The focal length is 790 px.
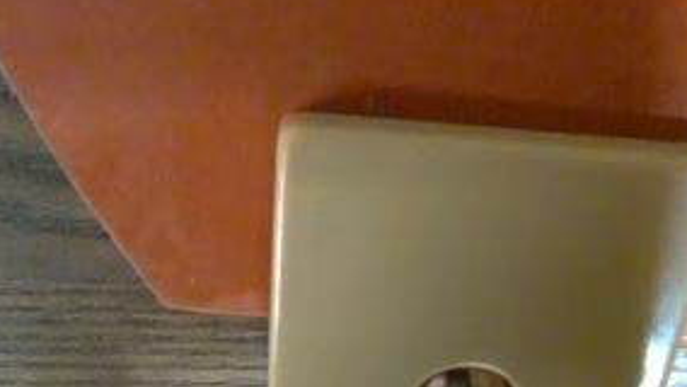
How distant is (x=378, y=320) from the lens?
62 mm

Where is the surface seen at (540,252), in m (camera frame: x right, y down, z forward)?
(0.015, 0.005, 0.059)

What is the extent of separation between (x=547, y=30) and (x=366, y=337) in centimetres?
2.7

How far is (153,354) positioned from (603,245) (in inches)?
1.89

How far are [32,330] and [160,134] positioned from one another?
0.03 metres

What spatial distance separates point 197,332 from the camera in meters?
0.08

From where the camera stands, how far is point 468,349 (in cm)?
6.2

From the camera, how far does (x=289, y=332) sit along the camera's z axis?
6.2 cm

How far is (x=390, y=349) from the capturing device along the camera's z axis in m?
0.06

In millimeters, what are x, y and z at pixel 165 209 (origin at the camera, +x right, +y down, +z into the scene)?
(-14, 1, 62)

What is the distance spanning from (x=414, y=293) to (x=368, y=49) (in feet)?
0.06

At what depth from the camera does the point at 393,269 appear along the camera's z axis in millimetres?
60

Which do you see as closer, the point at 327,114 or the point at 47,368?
the point at 327,114

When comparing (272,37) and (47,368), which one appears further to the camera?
(47,368)

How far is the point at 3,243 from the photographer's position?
0.256ft

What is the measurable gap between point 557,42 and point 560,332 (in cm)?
2.2

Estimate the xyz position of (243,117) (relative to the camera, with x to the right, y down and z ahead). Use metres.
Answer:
(-0.007, -0.006, 0.060)

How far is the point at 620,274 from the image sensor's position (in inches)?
2.36

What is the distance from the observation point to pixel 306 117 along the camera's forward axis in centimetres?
5.8

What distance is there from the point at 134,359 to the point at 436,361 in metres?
0.04
